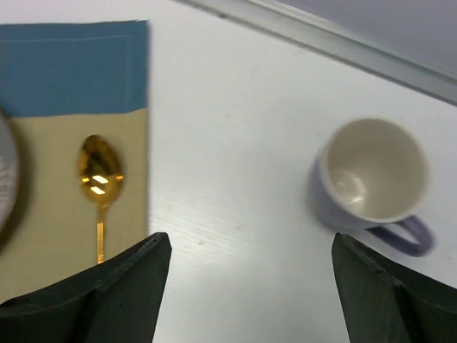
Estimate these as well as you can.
The lavender ceramic mug at 382,175 less wide than 100 millimeters? Reply YES or NO. YES
Which is the closer of the two, the lavender ceramic mug at 382,175 or the placemat at 67,82? the lavender ceramic mug
